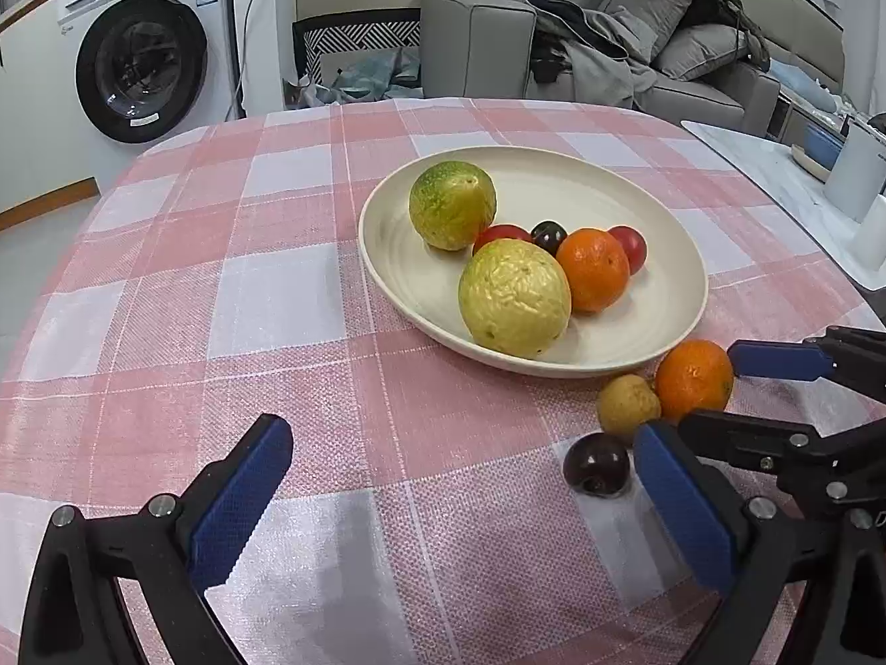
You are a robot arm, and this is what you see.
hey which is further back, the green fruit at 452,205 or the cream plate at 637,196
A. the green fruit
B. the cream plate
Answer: B.
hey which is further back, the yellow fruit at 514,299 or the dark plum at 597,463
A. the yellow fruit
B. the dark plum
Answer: A.
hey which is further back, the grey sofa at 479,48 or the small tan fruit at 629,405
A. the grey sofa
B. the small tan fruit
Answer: A.
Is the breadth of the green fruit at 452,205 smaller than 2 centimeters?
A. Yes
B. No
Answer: B.
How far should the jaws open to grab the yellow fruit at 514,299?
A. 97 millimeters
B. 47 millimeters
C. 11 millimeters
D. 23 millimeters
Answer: B.
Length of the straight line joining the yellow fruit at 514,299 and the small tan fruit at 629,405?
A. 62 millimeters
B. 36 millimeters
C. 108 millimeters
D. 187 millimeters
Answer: A.
